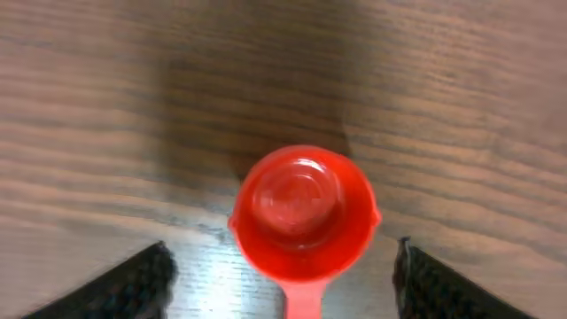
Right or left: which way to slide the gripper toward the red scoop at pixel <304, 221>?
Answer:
Right, I think.
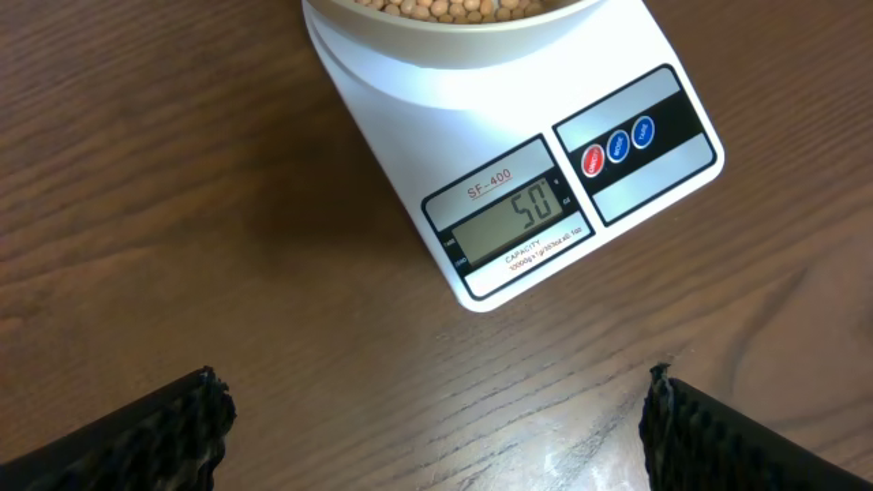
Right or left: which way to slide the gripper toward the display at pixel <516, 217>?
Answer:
Right, I think.
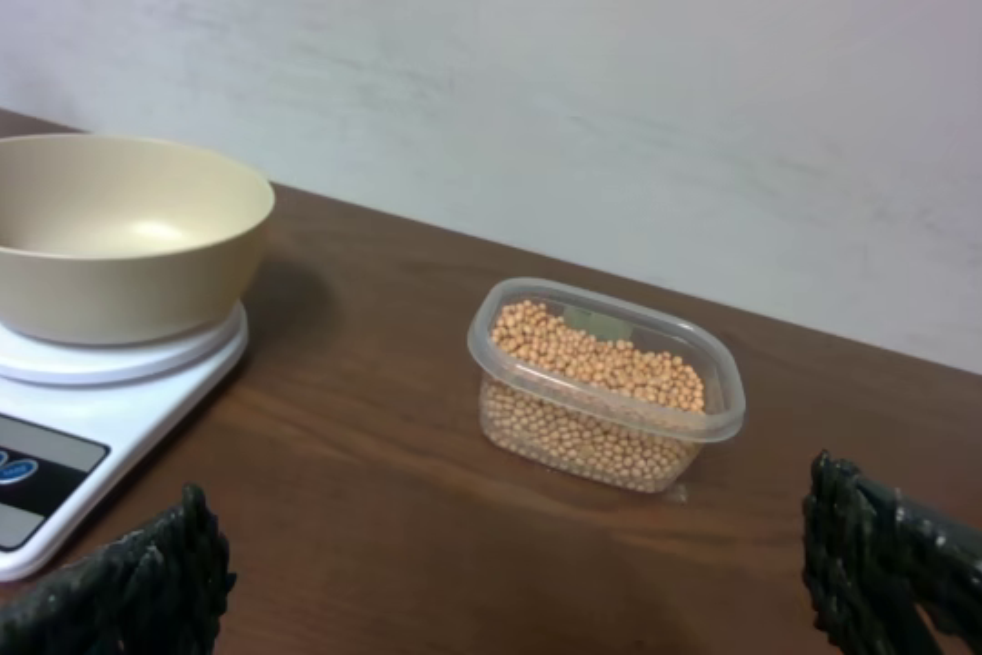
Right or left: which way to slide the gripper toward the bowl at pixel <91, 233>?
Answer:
Left, I think.
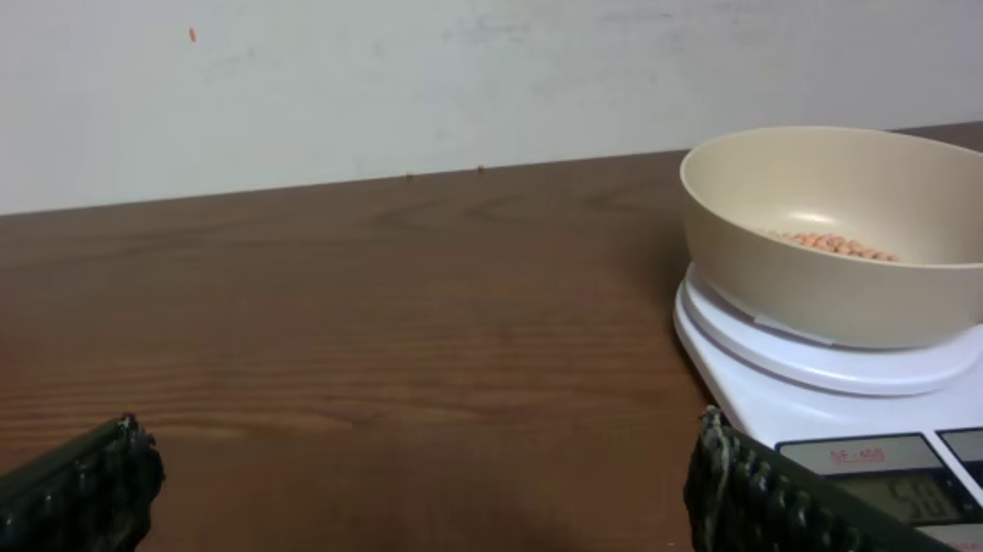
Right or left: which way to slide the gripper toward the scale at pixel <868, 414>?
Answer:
Right, I think.
